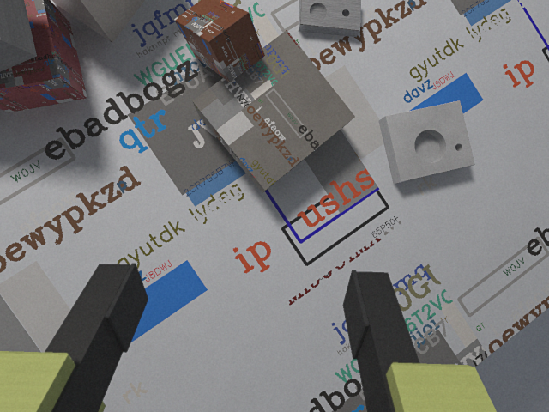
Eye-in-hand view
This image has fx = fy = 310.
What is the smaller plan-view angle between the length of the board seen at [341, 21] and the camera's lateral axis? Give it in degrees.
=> 2
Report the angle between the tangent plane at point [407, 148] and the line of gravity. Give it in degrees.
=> 90
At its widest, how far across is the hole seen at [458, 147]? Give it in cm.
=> 0.9
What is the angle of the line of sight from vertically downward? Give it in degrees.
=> 6
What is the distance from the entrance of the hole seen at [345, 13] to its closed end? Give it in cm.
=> 0.5
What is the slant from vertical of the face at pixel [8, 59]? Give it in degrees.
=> 0
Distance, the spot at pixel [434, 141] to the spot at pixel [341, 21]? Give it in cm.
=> 16.9
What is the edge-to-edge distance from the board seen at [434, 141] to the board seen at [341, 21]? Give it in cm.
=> 10.0
